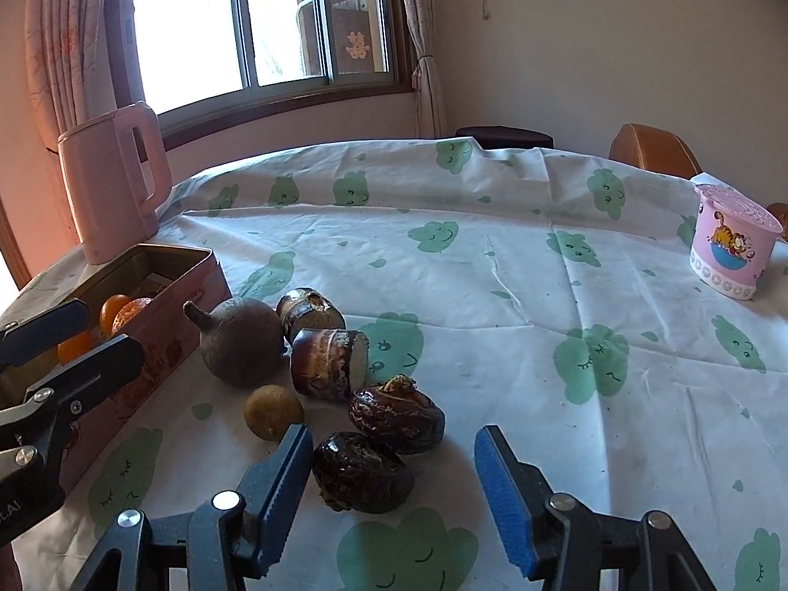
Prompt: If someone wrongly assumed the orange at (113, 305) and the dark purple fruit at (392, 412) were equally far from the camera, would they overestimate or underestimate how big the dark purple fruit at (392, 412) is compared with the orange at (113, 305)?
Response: overestimate

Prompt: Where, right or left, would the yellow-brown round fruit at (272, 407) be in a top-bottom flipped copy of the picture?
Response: left

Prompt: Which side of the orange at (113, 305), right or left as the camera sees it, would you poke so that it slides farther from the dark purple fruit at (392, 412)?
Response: right

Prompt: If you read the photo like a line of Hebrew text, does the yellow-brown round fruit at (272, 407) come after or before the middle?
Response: after

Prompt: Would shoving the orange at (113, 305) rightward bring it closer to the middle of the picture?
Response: yes

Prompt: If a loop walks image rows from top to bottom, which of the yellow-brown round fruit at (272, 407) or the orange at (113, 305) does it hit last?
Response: the yellow-brown round fruit

